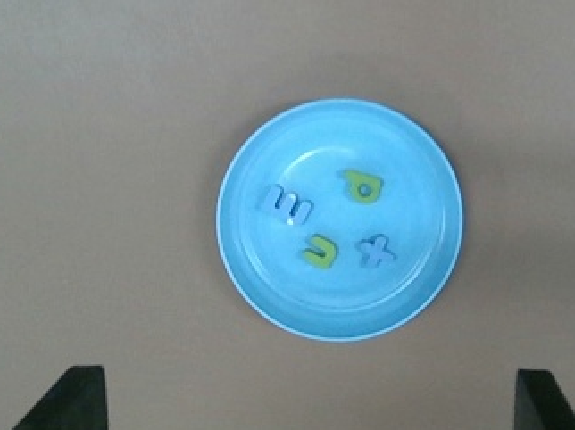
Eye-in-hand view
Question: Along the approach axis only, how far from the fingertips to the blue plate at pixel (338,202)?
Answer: 417 mm.

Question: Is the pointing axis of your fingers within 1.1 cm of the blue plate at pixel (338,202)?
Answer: No.

